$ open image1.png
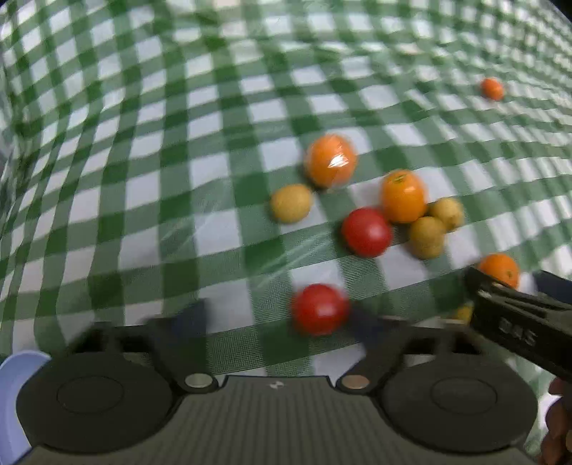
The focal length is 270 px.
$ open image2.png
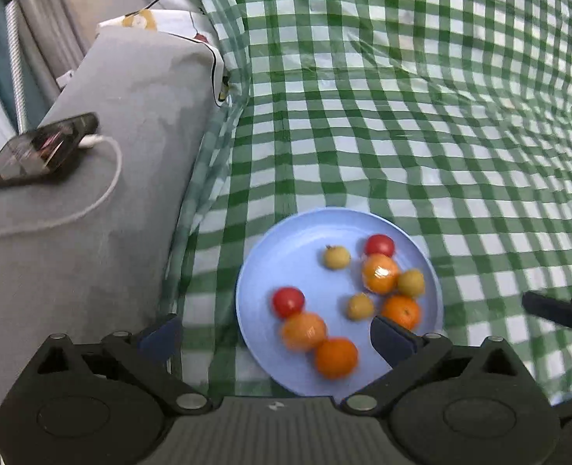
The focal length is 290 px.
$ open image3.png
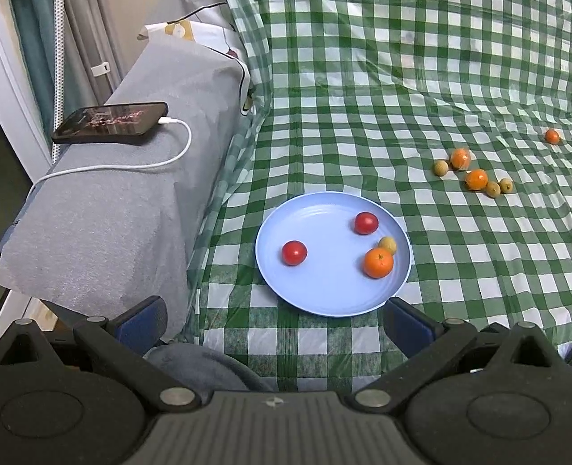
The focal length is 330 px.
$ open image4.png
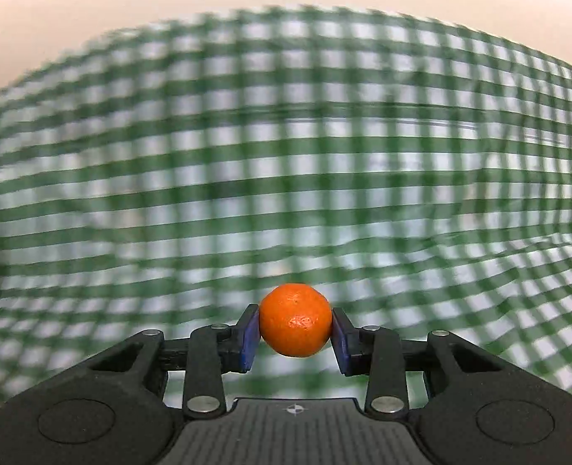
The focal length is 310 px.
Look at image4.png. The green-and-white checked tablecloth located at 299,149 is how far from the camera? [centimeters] Roughly 48.6 centimeters
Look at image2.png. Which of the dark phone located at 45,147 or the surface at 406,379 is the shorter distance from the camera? The surface at 406,379
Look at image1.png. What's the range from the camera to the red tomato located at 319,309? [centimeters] Roughly 14.1 centimeters
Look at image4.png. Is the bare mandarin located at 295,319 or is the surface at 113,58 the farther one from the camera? The surface at 113,58
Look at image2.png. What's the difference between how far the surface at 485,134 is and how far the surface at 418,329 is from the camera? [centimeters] Roughly 17.5 centimeters
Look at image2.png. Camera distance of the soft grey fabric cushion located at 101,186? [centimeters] Roughly 19.1 centimeters
